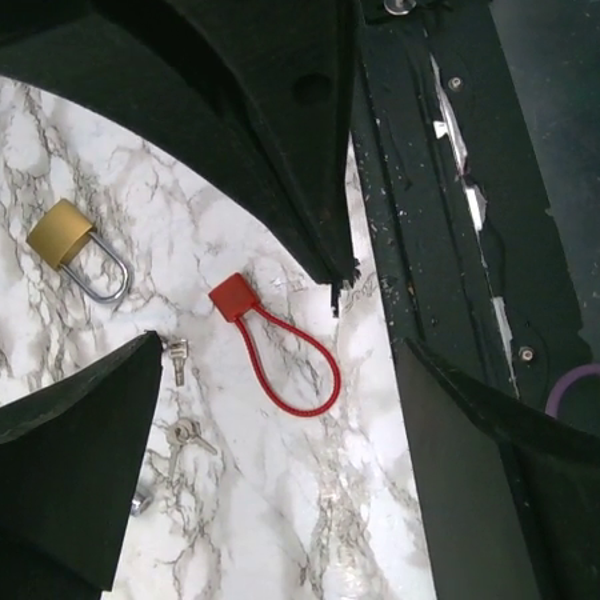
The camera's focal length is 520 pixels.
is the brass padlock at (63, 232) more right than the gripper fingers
No

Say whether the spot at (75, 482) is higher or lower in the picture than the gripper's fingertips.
Lower

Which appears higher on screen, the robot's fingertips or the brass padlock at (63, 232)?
The brass padlock at (63, 232)

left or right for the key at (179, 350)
Left

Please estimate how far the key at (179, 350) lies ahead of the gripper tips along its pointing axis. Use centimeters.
17.4 centimeters

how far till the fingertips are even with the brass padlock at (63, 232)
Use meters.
0.273 meters

